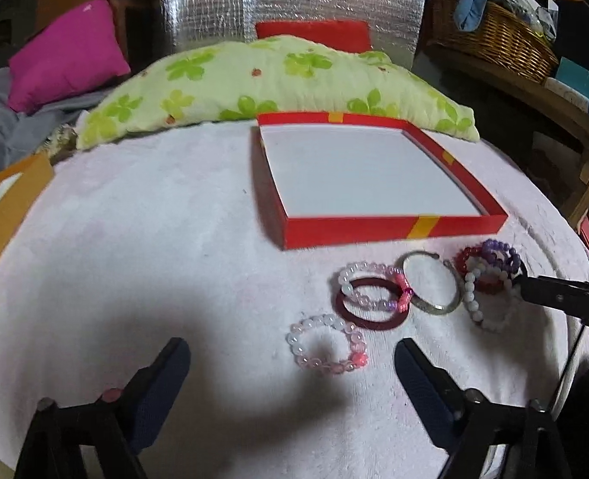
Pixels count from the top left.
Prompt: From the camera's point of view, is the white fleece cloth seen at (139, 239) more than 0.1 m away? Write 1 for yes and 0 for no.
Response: 1

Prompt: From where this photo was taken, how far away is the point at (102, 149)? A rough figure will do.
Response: 0.39 m

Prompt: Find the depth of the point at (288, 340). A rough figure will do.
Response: 0.16 m

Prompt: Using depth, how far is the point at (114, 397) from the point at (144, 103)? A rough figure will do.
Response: 0.50 m

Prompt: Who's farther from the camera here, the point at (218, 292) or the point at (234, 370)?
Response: the point at (218, 292)

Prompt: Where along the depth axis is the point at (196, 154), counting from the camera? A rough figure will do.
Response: 0.33 m

